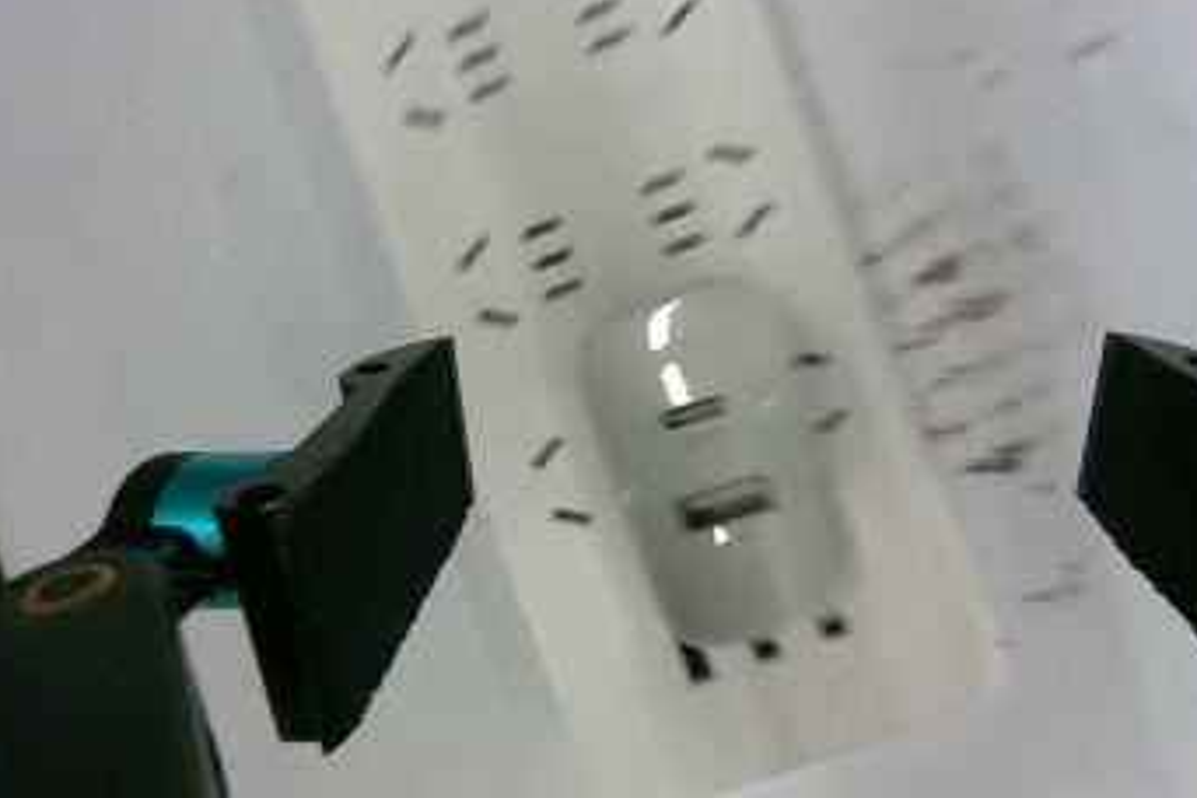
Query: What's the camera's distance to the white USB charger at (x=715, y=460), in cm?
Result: 14.8
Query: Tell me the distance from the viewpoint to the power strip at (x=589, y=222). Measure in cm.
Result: 14.8
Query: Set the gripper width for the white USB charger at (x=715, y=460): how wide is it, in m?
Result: 0.040
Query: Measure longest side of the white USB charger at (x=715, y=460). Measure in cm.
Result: 6.7
